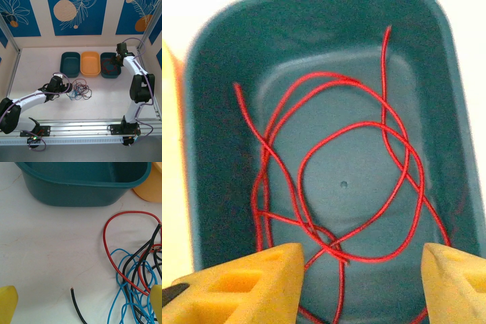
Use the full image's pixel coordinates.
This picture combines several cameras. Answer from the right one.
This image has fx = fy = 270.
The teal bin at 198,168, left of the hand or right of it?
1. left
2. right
1

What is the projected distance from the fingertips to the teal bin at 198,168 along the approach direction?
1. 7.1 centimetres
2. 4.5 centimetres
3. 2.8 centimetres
1

